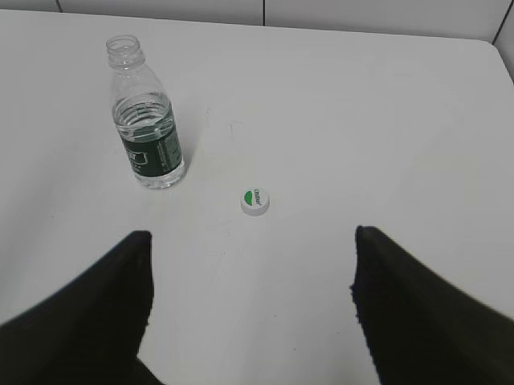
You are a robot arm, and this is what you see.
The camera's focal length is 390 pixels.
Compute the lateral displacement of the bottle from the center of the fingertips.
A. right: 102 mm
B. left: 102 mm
B.
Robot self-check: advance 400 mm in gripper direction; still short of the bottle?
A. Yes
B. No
B.
